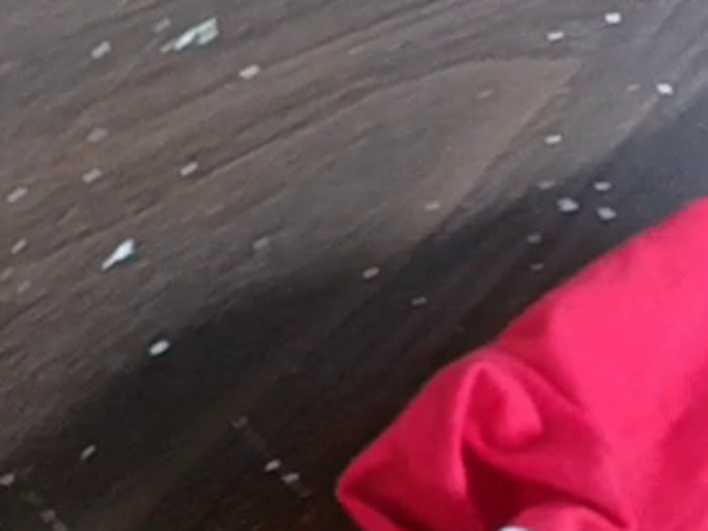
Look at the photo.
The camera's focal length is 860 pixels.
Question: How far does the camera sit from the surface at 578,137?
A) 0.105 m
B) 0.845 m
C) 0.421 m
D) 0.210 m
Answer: D)

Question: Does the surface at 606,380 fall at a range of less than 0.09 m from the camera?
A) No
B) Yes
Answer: A)

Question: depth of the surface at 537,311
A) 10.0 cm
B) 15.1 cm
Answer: B)

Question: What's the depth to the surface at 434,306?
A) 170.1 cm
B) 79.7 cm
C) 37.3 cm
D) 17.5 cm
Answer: D)

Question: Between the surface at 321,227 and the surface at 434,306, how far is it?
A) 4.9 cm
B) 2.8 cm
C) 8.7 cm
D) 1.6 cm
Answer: B)

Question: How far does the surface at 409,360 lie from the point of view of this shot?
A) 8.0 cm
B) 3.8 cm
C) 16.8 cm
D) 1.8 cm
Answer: C)

